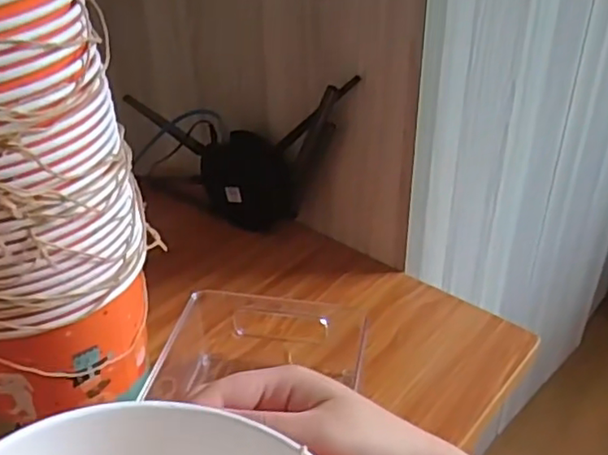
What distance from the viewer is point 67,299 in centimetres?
41.6

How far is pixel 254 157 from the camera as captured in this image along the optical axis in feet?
2.320

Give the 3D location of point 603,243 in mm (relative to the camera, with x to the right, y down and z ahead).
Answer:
(617, 33, 1286)

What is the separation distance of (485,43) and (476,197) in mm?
197

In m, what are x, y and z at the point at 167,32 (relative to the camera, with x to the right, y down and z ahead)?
(-0.169, -0.242, 0.772)

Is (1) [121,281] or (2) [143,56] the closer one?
(1) [121,281]

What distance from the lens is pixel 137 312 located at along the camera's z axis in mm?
498

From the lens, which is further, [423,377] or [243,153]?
[243,153]

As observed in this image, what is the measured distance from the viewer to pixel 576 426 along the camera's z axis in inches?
52.62

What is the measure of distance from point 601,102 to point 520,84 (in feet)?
1.040

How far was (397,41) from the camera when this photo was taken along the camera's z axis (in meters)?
0.558

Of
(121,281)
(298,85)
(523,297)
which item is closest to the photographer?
(121,281)

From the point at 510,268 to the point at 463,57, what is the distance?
0.455 m

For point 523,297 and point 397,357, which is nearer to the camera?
point 397,357

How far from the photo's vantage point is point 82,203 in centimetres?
39.8

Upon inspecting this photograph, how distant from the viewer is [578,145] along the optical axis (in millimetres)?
976

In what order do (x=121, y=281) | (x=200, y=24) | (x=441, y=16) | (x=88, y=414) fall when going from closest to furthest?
(x=88, y=414), (x=121, y=281), (x=441, y=16), (x=200, y=24)

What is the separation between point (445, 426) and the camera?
0.518m

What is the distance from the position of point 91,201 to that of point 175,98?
441 mm

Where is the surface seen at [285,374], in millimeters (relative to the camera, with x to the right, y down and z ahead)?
(-9, 76, 321)

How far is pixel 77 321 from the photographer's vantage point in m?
0.429

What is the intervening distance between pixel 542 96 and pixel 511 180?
113mm

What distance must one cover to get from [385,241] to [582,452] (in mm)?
936
